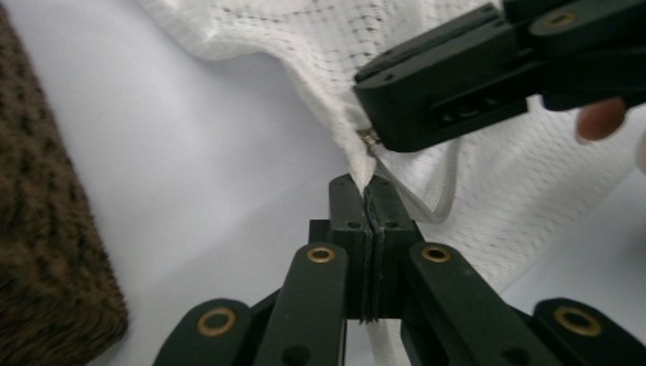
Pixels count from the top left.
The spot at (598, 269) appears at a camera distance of 0.139 meters.
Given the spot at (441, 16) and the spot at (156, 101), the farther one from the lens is the spot at (156, 101).
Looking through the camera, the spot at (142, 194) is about 0.148 meters away.
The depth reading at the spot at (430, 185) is 0.126 meters.
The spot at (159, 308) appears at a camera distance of 0.122 meters.
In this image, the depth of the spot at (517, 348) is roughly 0.045 meters.
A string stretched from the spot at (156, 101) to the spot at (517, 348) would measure 0.191 meters.
